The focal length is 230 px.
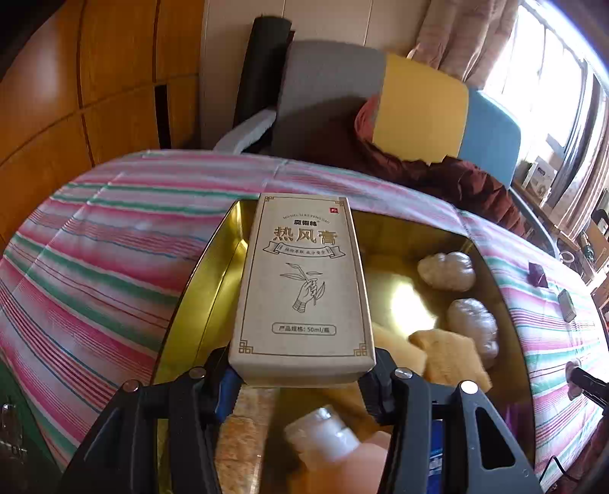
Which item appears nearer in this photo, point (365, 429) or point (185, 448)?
point (185, 448)

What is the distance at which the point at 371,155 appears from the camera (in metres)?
0.56

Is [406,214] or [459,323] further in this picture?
[406,214]

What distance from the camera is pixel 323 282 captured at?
0.298 feet

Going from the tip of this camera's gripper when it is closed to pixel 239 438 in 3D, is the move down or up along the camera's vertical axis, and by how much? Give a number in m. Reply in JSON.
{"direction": "down", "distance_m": 0.068}

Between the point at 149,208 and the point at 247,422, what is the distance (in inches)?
11.92

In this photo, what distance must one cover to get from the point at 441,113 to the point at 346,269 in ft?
3.20

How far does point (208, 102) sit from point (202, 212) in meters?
1.10

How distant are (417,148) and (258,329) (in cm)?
95.7

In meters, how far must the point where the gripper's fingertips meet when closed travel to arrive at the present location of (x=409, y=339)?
0.09

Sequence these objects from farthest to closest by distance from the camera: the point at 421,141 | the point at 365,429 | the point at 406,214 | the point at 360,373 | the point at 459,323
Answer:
the point at 421,141 > the point at 406,214 > the point at 459,323 > the point at 365,429 > the point at 360,373

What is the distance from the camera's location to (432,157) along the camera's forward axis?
2.486 feet

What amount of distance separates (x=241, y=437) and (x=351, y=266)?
0.12 metres

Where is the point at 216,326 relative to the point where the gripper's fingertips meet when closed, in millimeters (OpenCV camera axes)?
(-68, 16, 51)

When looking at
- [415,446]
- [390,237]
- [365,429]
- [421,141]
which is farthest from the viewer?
[421,141]

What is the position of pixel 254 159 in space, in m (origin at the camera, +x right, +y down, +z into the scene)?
(-0.082, -0.197, 0.395)

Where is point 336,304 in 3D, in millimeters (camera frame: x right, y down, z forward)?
(14, 14, 85)

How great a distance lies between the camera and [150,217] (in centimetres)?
26.7

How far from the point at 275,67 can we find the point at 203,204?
2.698ft

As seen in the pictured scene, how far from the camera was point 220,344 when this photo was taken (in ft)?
0.56

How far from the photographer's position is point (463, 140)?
68.0 cm

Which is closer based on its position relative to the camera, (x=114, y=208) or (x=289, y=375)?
(x=289, y=375)

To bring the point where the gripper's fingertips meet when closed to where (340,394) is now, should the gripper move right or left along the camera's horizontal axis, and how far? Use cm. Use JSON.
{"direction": "right", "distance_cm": 2.5}

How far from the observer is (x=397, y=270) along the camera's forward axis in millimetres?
245

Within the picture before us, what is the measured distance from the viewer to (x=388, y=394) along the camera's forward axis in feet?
0.22

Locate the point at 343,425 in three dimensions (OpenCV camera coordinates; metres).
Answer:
(0.027, 0.095, 0.114)

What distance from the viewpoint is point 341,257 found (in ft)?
0.33
